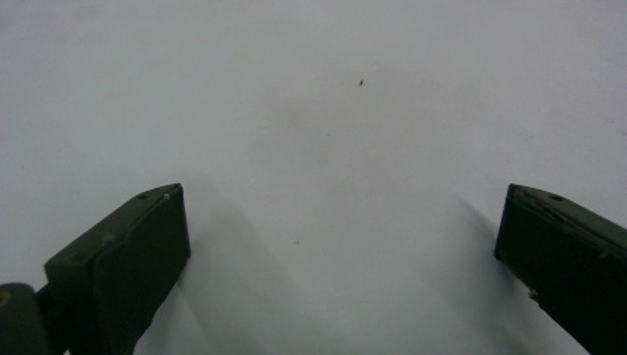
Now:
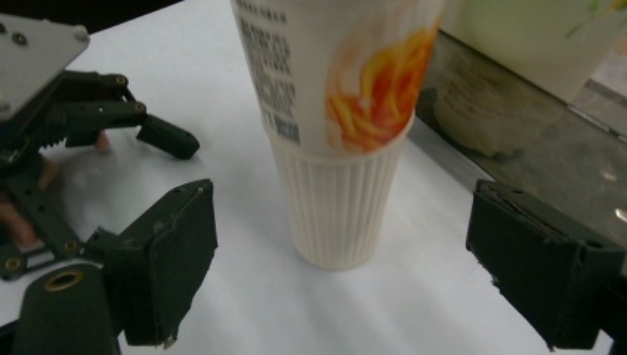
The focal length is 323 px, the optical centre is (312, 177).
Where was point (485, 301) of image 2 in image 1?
out of view
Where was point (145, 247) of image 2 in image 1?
on the gripper
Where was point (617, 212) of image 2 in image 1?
out of view
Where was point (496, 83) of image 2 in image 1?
out of view
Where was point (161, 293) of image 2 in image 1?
on the gripper
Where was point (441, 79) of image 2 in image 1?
out of view
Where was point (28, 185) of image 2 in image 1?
moved
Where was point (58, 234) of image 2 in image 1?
moved
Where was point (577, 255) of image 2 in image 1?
on the gripper
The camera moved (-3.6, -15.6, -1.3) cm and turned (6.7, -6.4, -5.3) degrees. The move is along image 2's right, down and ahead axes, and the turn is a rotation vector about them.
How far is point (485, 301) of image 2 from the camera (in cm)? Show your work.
Match in image 1: out of view, so can't triangulate
Depth ≈ 18.1 cm
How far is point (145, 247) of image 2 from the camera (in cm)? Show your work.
Match in image 1: it moves with the camera, so can't triangulate
Depth ≈ 6.2 cm
